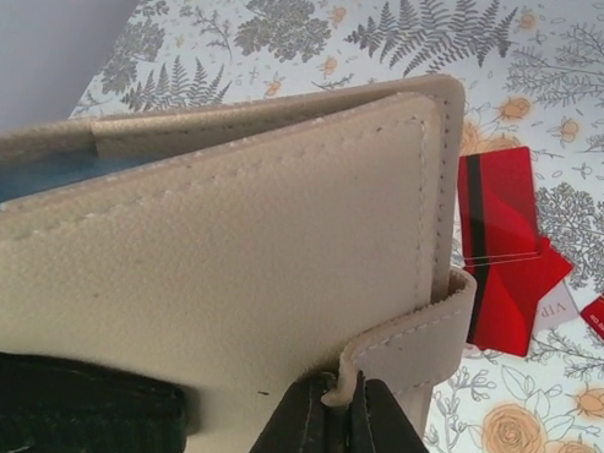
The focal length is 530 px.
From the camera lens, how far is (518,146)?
39.2cm

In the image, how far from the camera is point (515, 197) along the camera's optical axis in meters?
0.38

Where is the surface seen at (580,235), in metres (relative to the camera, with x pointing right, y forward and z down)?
(0.193, 0.353, 0.006)

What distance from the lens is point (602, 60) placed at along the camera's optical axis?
0.38m

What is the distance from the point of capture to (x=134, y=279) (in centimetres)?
6.8

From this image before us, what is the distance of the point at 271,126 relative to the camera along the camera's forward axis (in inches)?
2.94

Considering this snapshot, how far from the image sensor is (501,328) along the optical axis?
35.5cm

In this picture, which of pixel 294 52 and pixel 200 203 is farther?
pixel 294 52

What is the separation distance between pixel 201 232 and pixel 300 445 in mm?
30

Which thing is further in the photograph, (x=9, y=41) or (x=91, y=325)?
(x=9, y=41)

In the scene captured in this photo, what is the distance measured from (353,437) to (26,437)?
0.05 meters

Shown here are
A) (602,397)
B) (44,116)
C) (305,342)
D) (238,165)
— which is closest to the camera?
(238,165)

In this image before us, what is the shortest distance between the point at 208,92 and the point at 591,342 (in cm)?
43.2

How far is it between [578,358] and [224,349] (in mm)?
322

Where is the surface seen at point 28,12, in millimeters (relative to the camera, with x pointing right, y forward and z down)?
(-322, 635, -253)

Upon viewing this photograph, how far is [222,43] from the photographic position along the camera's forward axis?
58.3 centimetres

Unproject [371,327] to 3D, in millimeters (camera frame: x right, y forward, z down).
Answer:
(12, 92, 18)

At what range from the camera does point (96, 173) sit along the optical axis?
2.92 inches

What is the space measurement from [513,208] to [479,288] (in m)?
0.07

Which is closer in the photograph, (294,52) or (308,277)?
(308,277)

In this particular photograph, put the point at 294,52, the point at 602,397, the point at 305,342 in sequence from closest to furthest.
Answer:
the point at 305,342 < the point at 602,397 < the point at 294,52

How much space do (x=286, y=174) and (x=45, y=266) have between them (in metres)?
0.03

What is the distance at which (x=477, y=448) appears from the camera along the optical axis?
34.3 cm
